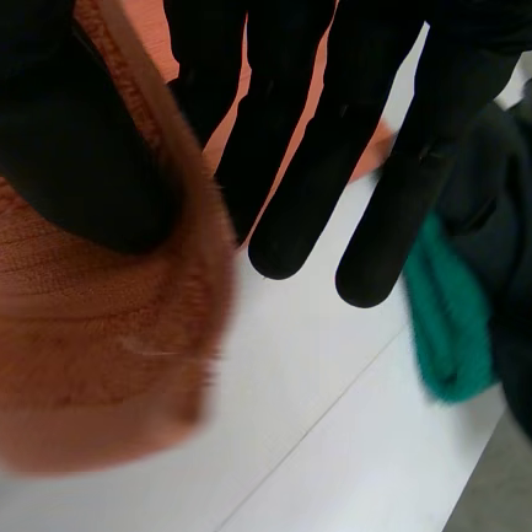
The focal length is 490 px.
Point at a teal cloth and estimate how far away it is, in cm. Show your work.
Location: (449, 306)
Edges: (435, 213), (462, 401)
Size in pixels = √((462 − 435)² + (401 − 213)²) = 190 px
Physical size ≈ 12.1 cm
Depth = focal length × physical size ÷ size in pixels = 490 × 12.1 ÷ 190 = 31.2 cm
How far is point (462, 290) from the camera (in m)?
0.292
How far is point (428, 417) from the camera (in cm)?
31.2
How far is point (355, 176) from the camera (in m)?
0.292
